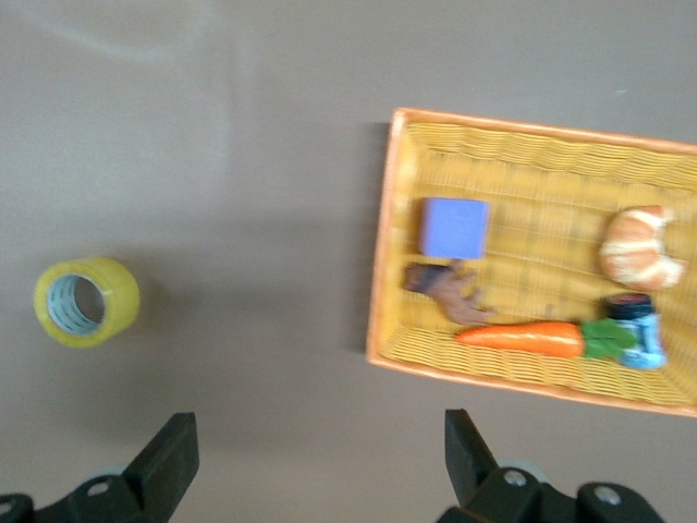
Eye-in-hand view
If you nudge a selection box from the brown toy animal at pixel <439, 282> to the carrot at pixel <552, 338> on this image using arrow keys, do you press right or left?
right
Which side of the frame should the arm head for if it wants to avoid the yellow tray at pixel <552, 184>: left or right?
left
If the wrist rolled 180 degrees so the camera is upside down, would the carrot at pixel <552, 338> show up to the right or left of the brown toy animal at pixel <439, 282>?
left
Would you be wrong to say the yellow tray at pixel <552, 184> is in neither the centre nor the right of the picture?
yes
